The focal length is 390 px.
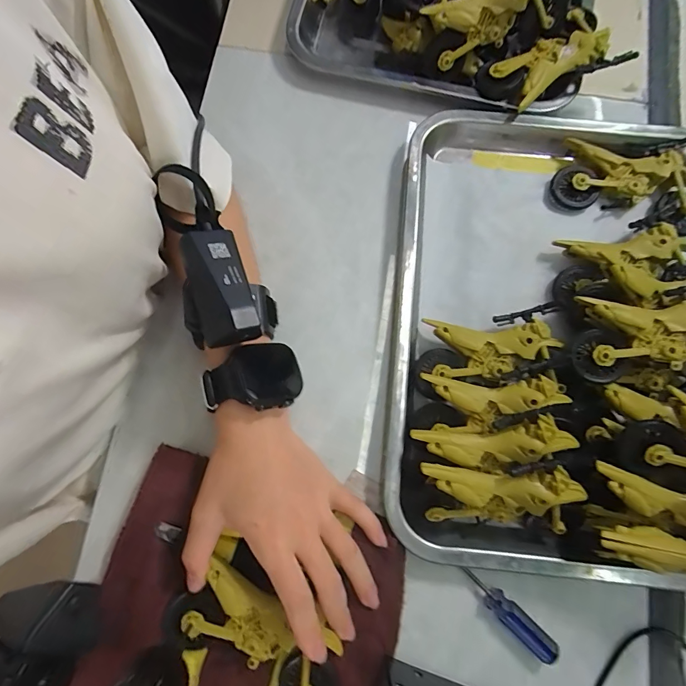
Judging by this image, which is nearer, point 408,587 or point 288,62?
point 408,587

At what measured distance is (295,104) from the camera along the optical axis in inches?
13.85

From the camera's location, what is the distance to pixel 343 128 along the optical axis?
347 millimetres

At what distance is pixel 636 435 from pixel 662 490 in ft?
0.121

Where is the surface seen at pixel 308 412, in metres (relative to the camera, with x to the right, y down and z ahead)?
(-0.026, 0.051, 0.294)

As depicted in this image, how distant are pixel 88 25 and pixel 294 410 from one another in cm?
24.3

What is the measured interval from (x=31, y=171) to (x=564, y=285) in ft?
1.106

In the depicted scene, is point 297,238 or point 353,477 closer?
point 353,477

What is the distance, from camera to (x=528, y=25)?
33.0 cm

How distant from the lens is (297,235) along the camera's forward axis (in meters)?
0.333

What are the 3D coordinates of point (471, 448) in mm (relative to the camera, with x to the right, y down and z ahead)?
(84, 69, 259)

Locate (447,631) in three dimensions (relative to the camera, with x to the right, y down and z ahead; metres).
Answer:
(0.072, 0.198, 0.274)

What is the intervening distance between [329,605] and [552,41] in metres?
0.466

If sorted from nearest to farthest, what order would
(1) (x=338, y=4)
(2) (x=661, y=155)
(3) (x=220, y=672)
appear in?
(3) (x=220, y=672), (2) (x=661, y=155), (1) (x=338, y=4)

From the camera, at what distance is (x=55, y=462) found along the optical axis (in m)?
0.235

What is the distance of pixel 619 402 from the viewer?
10.88 inches

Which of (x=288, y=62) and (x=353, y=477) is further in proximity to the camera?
(x=288, y=62)

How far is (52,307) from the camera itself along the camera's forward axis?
0.179 m

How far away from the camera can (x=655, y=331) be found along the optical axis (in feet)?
0.868

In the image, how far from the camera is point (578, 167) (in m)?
0.331

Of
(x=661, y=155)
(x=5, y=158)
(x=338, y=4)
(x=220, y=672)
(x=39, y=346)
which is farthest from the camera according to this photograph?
(x=338, y=4)

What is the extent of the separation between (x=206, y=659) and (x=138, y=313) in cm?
22.9

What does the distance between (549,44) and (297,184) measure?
9.48 inches
